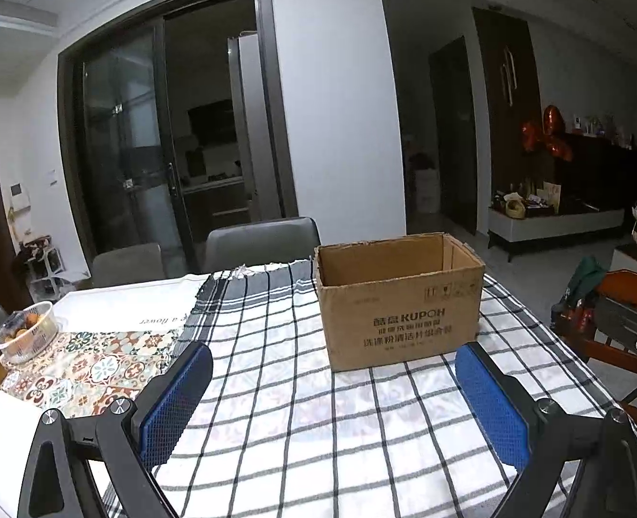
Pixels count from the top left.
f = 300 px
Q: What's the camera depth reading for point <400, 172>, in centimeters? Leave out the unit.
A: 151.2
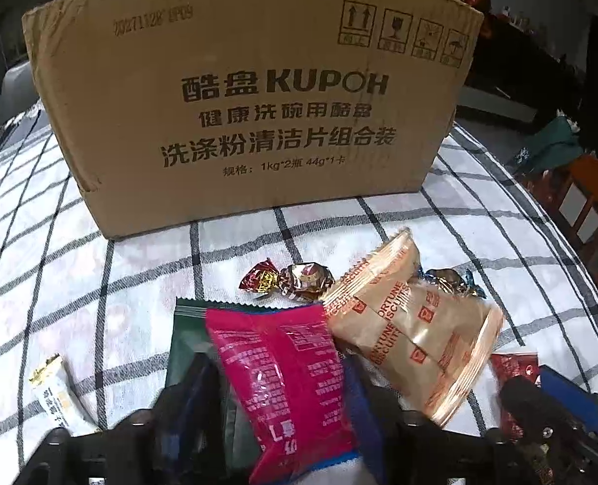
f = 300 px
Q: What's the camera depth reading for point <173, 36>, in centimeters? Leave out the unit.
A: 9.4
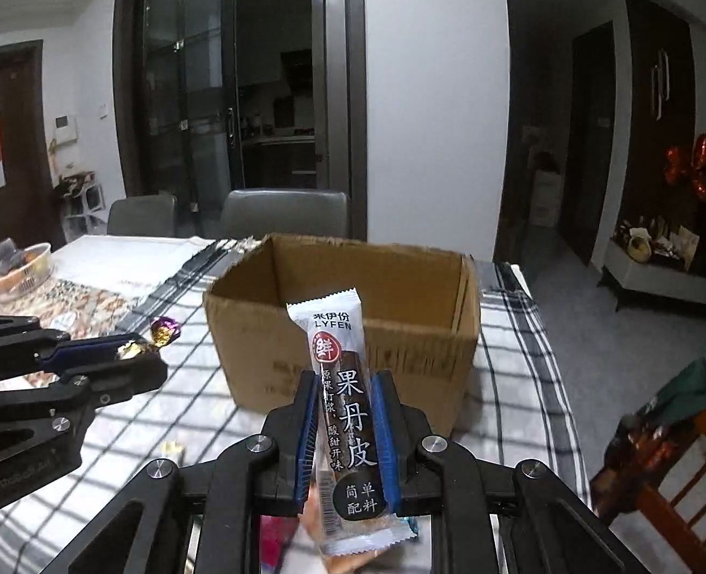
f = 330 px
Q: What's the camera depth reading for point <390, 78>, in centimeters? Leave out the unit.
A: 116.3
